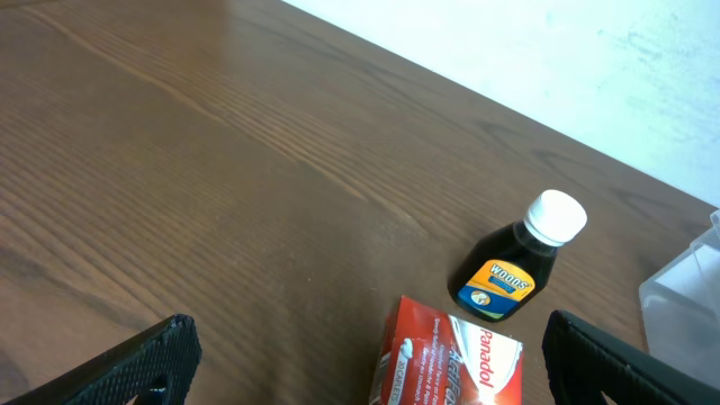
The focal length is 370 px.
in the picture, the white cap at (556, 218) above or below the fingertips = Above.
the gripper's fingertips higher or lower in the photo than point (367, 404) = Higher.
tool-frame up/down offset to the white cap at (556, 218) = Down by 3.0 centimetres.
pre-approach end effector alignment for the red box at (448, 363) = Right by 5.0 centimetres and down by 10.6 centimetres.
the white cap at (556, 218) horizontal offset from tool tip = Right by 11.4 centimetres.
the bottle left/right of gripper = Right.
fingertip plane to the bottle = 13.0 centimetres.
